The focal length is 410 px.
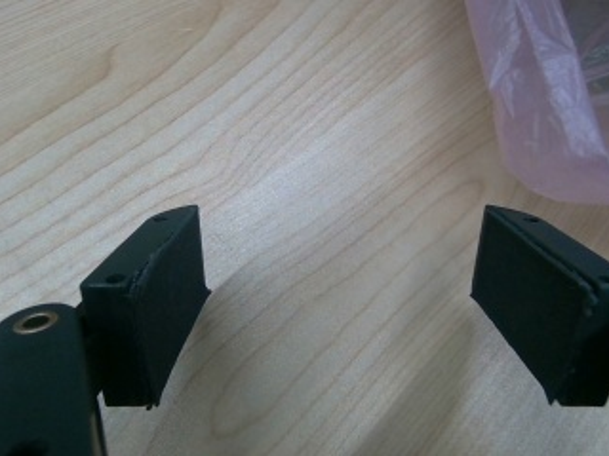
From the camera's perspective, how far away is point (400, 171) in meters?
0.130

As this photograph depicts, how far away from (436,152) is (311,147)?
0.041 meters

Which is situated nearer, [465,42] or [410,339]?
[410,339]

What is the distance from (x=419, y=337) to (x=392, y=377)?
0.041 ft

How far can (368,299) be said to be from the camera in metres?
0.109

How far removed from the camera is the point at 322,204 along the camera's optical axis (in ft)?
0.403

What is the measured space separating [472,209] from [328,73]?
7.2 cm

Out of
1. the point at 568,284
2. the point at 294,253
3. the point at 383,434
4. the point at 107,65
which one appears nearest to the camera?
the point at 568,284

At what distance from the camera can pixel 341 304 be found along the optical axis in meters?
0.108

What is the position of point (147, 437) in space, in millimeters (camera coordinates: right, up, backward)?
(-35, -47, -91)

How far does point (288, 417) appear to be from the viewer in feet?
0.308

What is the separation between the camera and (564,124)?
0.090 m

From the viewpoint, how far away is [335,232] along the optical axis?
0.118m

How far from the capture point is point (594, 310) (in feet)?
0.204

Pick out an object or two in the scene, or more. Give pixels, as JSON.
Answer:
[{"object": "bag", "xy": [590, 105]}]

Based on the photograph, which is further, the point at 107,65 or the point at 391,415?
the point at 107,65

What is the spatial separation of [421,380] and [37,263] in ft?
0.342

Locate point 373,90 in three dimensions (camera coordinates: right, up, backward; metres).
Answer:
(0.025, 0.050, -0.148)
